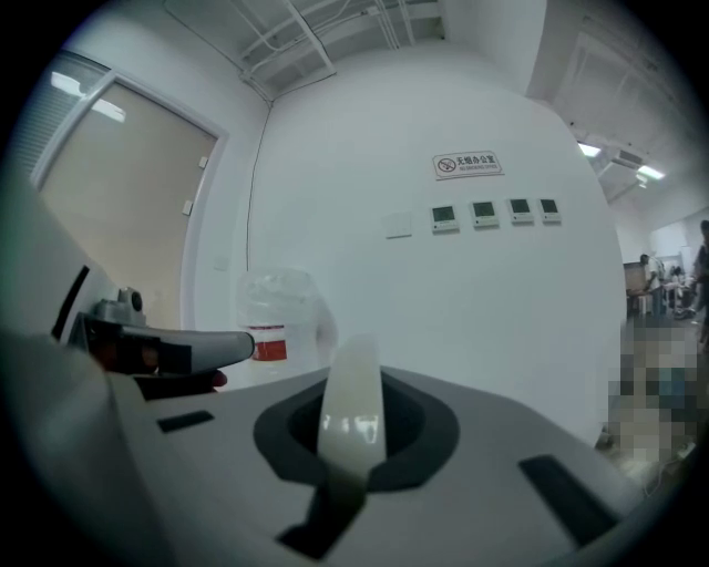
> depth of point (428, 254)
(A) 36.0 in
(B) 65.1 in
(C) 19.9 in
C
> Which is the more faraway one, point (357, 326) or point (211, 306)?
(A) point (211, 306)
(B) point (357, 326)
A
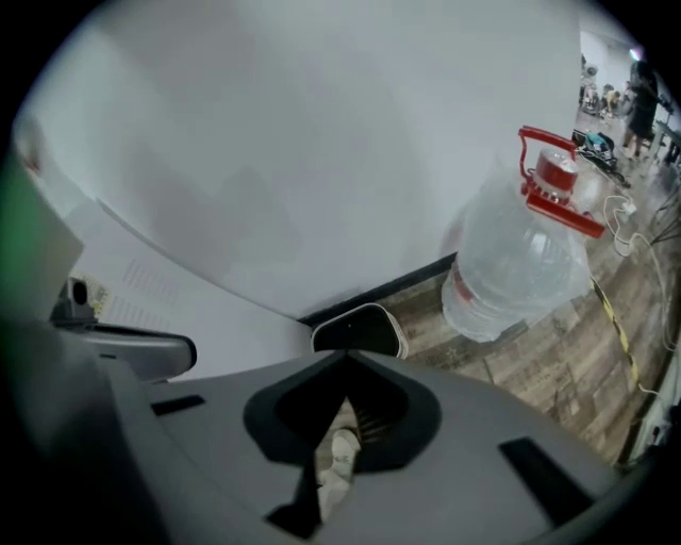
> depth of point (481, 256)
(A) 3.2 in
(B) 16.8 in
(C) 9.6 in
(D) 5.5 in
C
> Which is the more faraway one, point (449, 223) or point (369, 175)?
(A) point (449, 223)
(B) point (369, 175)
A
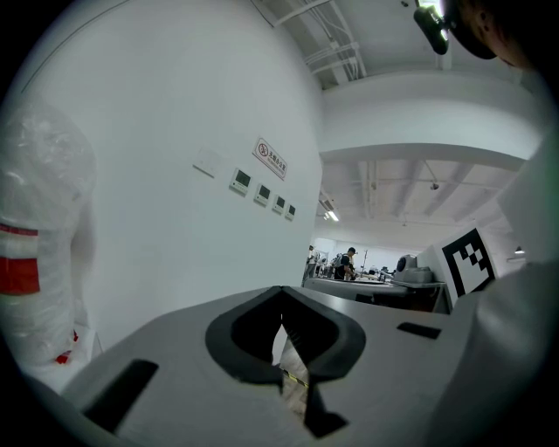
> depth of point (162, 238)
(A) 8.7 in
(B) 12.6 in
B
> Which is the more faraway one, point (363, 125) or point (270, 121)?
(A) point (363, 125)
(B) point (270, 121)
A
